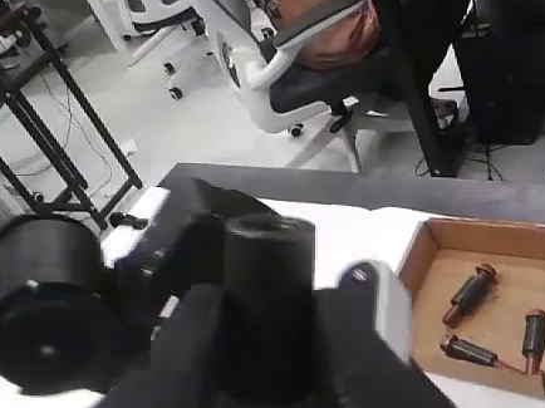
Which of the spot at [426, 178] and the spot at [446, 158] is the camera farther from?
spot at [446, 158]
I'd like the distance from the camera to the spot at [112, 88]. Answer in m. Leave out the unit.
3.53
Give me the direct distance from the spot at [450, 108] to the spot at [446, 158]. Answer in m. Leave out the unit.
0.22
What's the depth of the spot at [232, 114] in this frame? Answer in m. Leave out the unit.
2.69
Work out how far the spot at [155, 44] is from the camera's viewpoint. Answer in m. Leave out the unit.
3.75
